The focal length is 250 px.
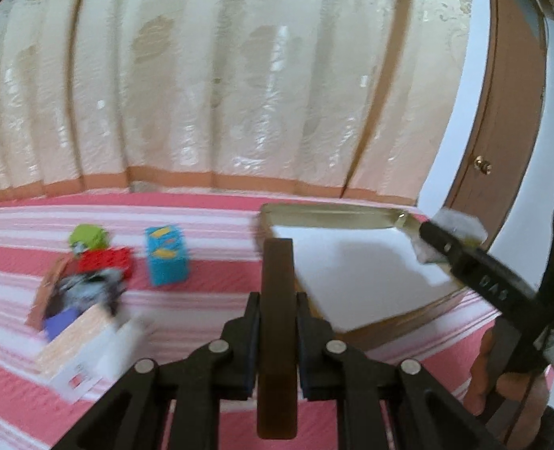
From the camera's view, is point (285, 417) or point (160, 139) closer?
point (285, 417)

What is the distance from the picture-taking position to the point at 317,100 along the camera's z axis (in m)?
0.389

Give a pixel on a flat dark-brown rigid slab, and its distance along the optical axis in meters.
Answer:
(278, 325), 0.095 meters

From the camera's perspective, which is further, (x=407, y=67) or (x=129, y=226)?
(x=407, y=67)

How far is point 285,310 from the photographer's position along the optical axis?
0.331ft

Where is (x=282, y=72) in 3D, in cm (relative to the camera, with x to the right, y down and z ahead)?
(0.8, -24.1, 33.0)

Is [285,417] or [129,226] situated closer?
[285,417]

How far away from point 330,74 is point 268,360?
43.3 centimetres

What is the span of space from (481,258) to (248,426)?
0.637 ft

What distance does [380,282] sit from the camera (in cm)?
29.4

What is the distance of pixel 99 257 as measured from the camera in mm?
209

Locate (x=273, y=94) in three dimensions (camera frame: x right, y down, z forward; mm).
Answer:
(-7, -209, 352)

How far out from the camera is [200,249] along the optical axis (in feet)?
0.953

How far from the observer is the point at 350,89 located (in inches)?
14.64

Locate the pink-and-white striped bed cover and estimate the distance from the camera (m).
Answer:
(213,222), 0.347 m

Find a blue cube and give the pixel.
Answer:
(166,254)

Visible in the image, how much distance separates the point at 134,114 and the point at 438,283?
0.556 metres

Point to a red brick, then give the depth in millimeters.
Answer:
[106, 260], 208 millimeters

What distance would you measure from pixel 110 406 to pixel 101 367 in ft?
0.348

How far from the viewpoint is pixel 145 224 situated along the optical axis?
0.311 metres

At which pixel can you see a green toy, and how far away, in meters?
[88, 235], 0.218 meters

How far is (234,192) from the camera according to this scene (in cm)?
44.5
